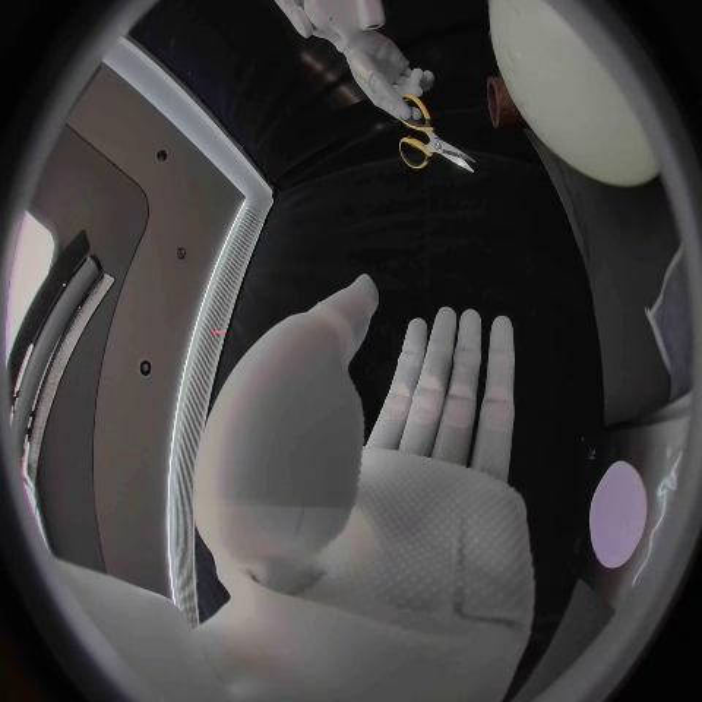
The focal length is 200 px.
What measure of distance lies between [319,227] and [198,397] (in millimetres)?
1207

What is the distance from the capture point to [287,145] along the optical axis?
1103mm

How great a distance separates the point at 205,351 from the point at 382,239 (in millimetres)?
1272

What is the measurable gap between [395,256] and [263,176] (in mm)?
1435

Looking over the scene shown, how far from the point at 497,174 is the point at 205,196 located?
68.91 inches

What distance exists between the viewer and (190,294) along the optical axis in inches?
41.33

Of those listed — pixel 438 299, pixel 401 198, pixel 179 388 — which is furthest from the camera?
pixel 179 388

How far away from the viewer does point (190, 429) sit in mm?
1062

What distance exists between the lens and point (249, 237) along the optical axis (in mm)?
1348

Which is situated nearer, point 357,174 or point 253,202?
point 357,174

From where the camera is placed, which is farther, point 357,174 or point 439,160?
point 357,174

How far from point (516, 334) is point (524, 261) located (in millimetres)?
214

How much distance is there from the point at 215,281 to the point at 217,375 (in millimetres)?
535

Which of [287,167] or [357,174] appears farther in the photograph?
[287,167]

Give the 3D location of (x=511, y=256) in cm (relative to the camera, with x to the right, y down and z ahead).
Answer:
(51.7, -24.8, 49.5)

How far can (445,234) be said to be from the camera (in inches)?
24.81

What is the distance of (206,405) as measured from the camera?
1164mm

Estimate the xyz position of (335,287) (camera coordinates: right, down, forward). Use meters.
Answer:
(-0.074, -0.218, 0.821)

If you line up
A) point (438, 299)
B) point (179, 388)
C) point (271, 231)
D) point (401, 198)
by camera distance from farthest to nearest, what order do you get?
1. point (271, 231)
2. point (179, 388)
3. point (401, 198)
4. point (438, 299)

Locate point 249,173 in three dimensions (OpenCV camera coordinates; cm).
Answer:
(-84.7, -116.7, 124.0)

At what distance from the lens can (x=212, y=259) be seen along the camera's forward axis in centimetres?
115.1

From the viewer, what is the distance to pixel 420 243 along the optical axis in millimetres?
671

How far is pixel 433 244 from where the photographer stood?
643 millimetres
